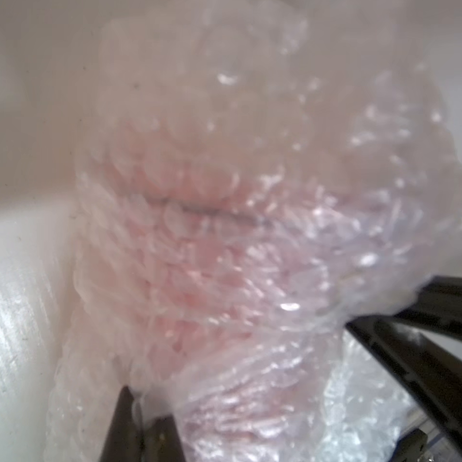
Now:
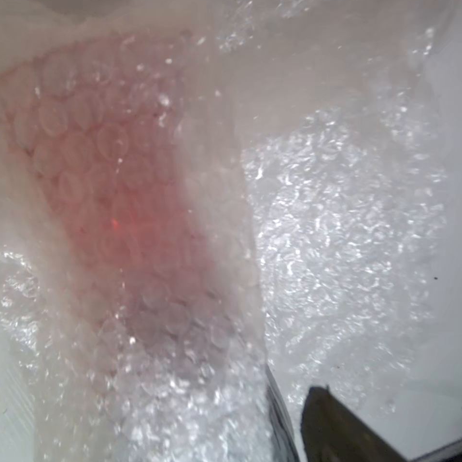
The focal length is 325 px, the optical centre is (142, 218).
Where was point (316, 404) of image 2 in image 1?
on the gripper
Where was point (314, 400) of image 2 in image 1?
on the gripper
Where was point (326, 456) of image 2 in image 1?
on the gripper
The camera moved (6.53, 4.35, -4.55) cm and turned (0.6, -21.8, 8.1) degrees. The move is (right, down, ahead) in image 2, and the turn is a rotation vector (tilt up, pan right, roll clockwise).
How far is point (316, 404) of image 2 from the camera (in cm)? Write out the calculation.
Match in image 1: it moves with the camera, so can't triangulate
Depth ~ 8.8 cm
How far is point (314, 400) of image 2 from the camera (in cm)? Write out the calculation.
Match in image 1: it moves with the camera, so can't triangulate
Depth ~ 8.9 cm
